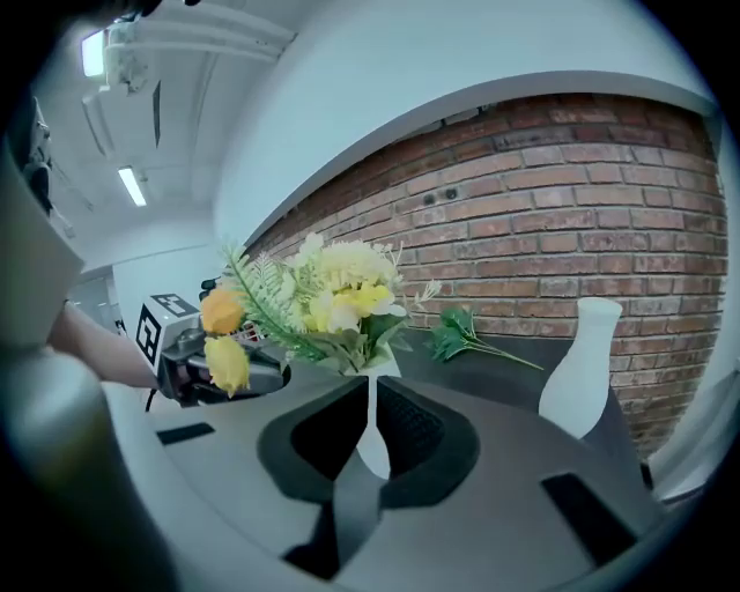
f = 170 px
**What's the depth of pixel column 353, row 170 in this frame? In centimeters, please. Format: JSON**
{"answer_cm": 64.7}

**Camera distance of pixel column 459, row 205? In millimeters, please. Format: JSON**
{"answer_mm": 454}

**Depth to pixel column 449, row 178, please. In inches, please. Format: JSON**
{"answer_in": 17.7}

